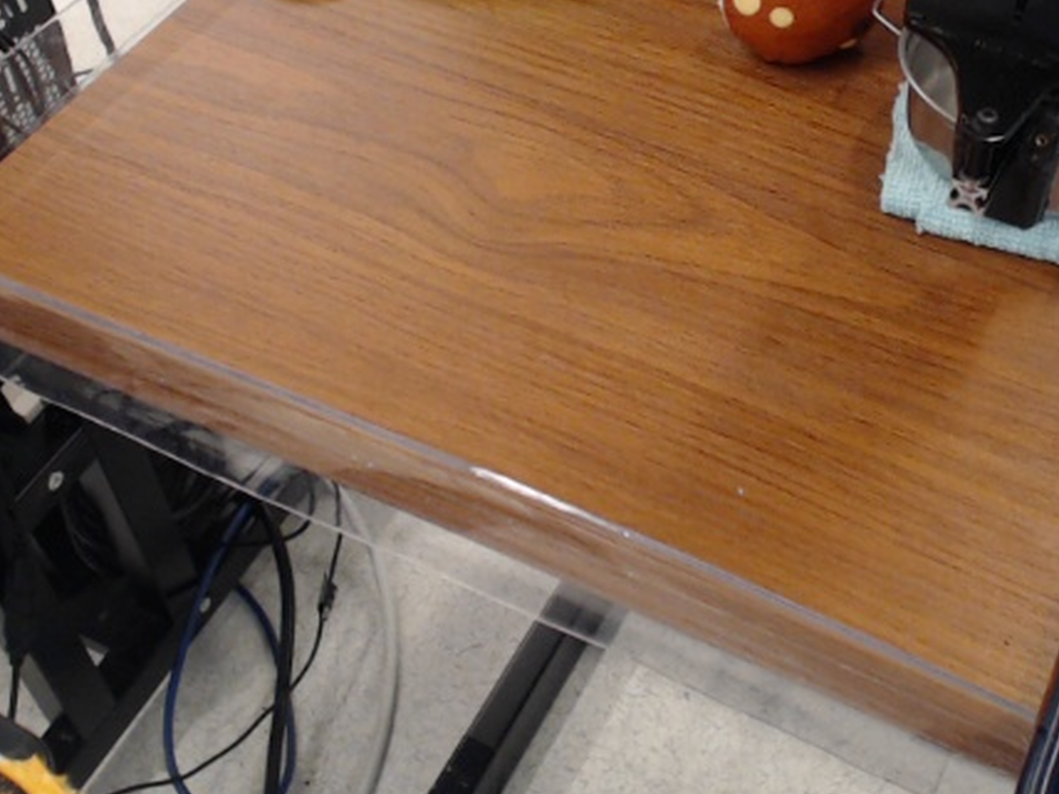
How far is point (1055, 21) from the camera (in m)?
0.386
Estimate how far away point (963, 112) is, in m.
0.378
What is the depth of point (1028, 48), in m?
0.394
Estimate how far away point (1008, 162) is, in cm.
40.0
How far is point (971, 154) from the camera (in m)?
0.381
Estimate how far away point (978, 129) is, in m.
0.373
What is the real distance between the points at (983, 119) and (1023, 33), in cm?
3.2
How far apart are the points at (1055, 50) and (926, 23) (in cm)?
3.5
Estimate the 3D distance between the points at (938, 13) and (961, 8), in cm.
0.7
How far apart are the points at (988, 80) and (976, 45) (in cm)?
1.5
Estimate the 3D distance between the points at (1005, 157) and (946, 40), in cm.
3.5
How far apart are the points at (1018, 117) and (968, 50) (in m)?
0.029
